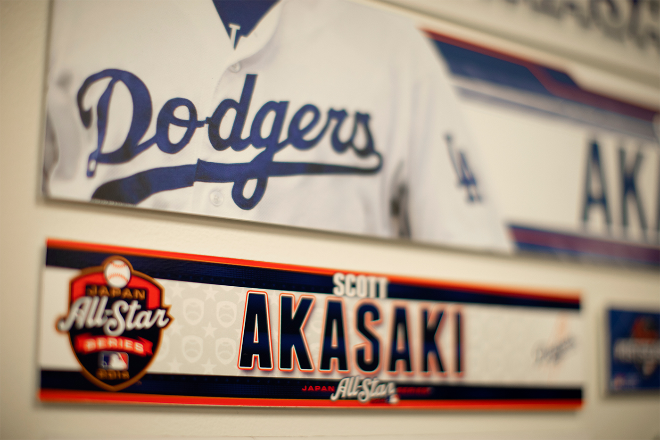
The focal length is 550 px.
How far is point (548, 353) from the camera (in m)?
0.515
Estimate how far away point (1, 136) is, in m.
0.389
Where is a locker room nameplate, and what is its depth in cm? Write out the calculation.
Pixel: (296, 335)
Edges: (43, 319), (577, 354)
Size in the image = √((577 - 43)² + (354 - 319)²) = 535 px
Physical size ≈ 42.0 cm
Depth = focal length × physical size / size in the image = 550 × 42.0 / 535 = 43.2 cm
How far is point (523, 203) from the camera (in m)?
0.532
